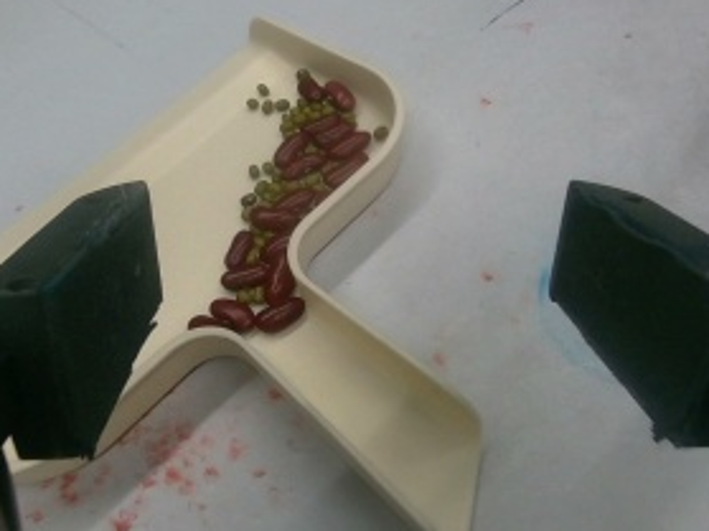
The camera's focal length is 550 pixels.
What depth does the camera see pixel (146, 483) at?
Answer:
14 cm.
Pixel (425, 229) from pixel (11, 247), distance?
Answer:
15 cm.
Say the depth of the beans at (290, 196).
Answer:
18 cm.
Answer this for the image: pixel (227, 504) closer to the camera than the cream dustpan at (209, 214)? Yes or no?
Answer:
Yes.
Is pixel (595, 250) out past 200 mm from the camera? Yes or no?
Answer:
No.
